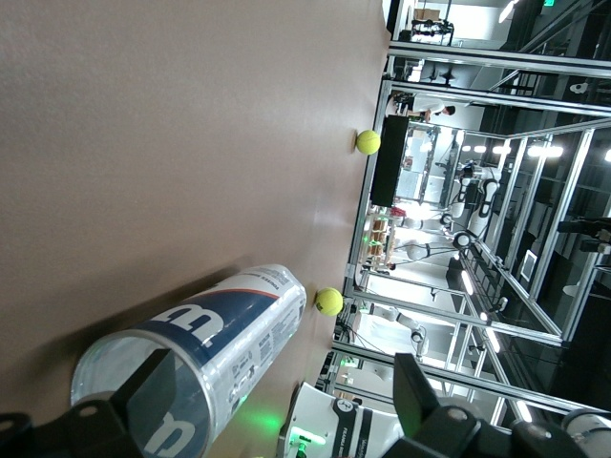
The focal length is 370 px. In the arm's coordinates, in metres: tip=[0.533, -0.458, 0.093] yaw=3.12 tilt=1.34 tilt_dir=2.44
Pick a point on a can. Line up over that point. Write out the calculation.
Can: pixel (215, 334)
Going straight down, the gripper lands at: (155, 336)
Error right in the picture ≈ 0.018 m
Error up in the picture ≈ -0.018 m
Picture right, in the arm's axes = (cos(yaw), sin(yaw)) = (cos(3.12), sin(3.12)) = (-1.000, 0.022)
Picture up, in the arm's axes = (-sin(yaw), cos(yaw)) = (-0.022, -1.000)
Move = error right · picture right + error up · picture up = 0.018 · (-1.000, 0.022) + (-0.018) · (-0.022, -1.000) = (-0.018, 0.018) m
New position = tip + move = (0.533, -0.458) + (-0.018, 0.018) = (0.515, -0.440) m
Distance to move = √((-0.018)² + 0.018²) = 0.025 m
Lined up before the move (within 0.02 m)? 0.025 ≥ 0.02, so no
